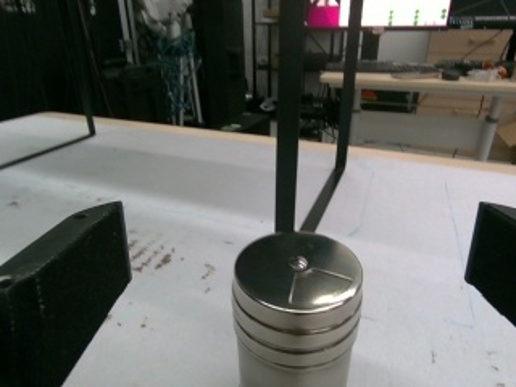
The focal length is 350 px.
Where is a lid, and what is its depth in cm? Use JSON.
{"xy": [299, 270], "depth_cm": 10.7}
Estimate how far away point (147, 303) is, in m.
0.204
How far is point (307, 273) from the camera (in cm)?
10.6
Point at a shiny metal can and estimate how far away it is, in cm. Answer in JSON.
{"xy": [295, 300], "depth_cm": 9.7}
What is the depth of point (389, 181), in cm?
35.7
